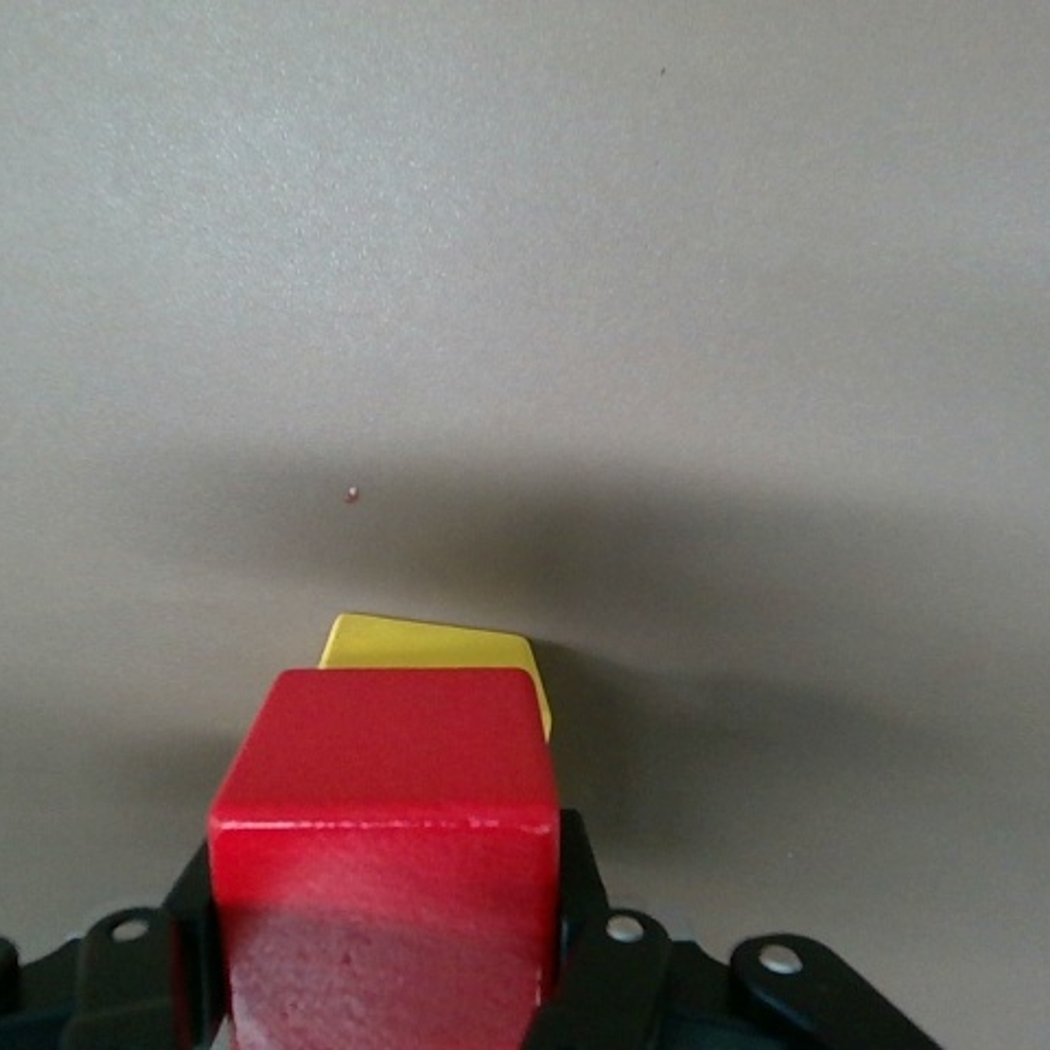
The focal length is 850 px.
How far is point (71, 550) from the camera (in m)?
0.210
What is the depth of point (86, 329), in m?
0.198
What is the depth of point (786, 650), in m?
0.220
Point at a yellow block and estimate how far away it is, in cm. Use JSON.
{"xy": [362, 639], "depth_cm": 20.2}
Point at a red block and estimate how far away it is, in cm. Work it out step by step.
Pixel: (386, 814)
Opposite edges: (213, 859), (556, 859)
Apparent span = 556 - 213 = 343 px
Actual span ~ 4.9 cm
Distance = focal length * actual span / apparent span = 850 * 4.9 / 343 = 12.1 cm
